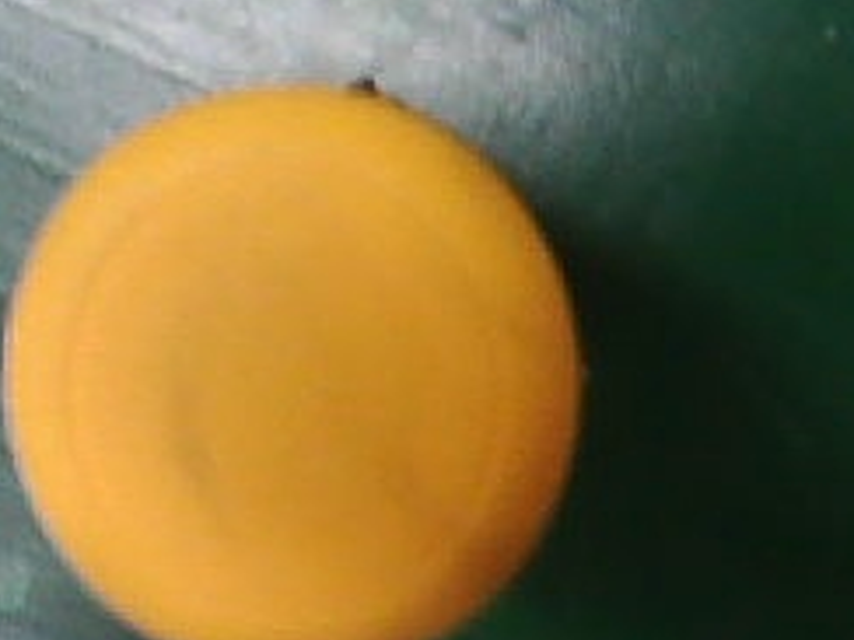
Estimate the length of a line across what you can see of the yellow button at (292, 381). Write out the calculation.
True size ≈ 4.3 cm
Opposite edges: (5, 381), (579, 381)
Apparent size = 579 - 5 = 574 px
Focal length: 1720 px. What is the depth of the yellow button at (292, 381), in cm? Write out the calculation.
Distance from the camera = focal length * true size / apparent size = 1720 * 4.3 / 574 = 12.9 cm
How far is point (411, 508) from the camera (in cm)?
12.3
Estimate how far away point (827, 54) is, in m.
0.181
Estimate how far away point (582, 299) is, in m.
0.186
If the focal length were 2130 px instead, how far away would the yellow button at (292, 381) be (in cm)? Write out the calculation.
Distance from the camera = focal length * true size / apparent size = 2130 * 4.3 / 574 = 16.0 cm
